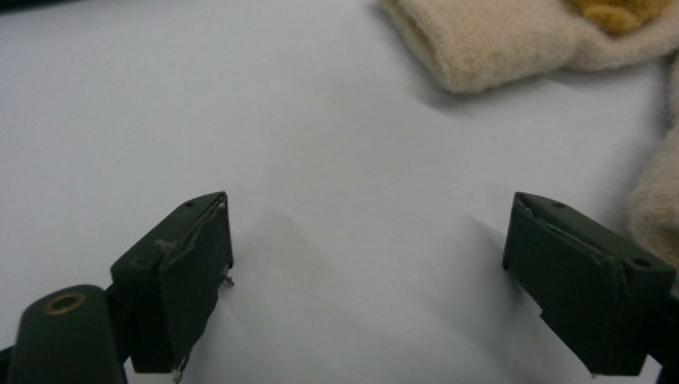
<question>How much distance separates the camera from the spot at pixel (202,80)? Give it in millimetres.</question>
<answer>about 138 mm</answer>
<question>How much distance separates the camera from the spot at pixel (199,223)? Give it in millimetres.</question>
<answer>about 74 mm</answer>
<question>How much distance separates the camera from the spot at pixel (263,47)? Give it in millimetres.</question>
<answer>about 146 mm</answer>
